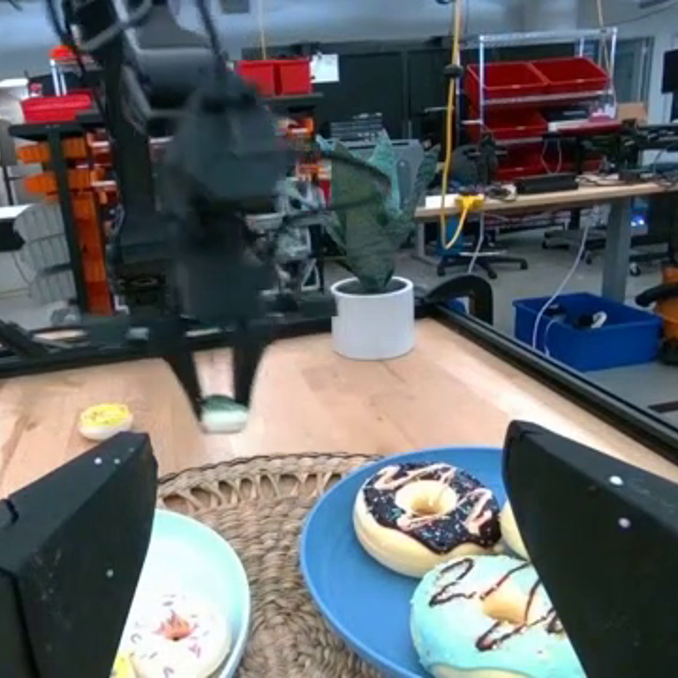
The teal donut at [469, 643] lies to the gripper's right.
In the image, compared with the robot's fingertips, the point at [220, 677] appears lower.
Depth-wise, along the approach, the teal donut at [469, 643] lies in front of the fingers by 9.0 centimeters.
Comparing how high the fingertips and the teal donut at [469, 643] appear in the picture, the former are higher.
